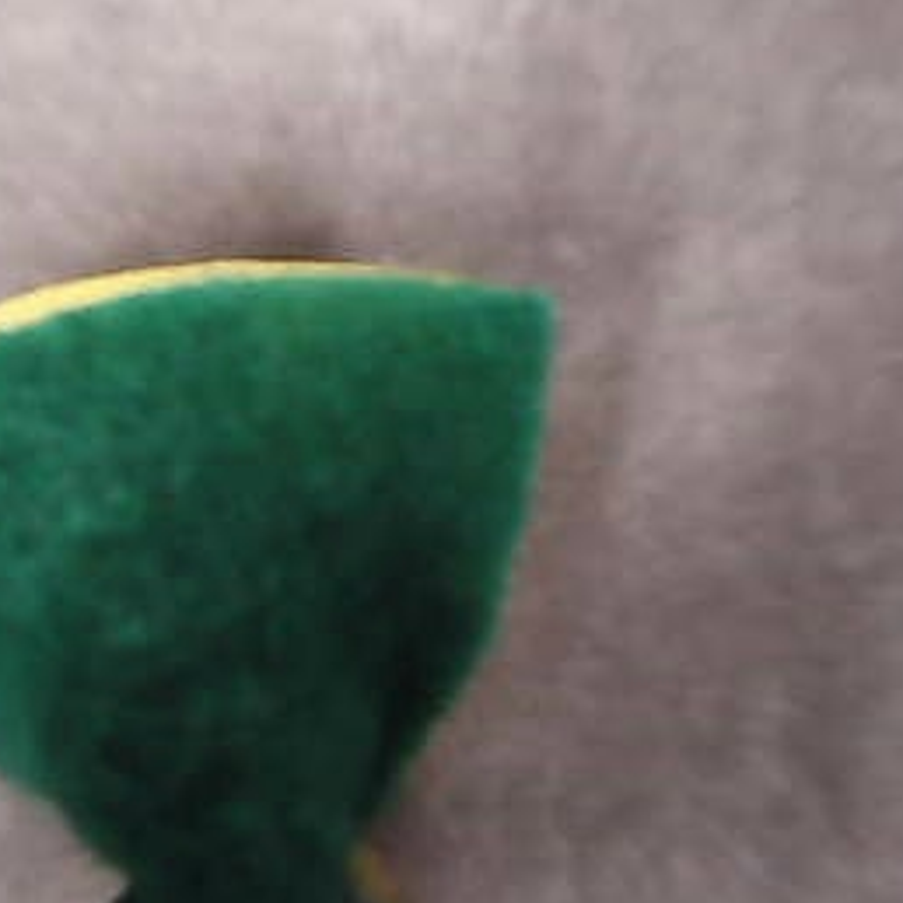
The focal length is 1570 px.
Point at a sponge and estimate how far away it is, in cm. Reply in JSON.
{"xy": [173, 526], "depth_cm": 10.0}
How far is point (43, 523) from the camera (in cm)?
10.1
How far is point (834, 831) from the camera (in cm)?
13.6
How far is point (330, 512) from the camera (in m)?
0.103
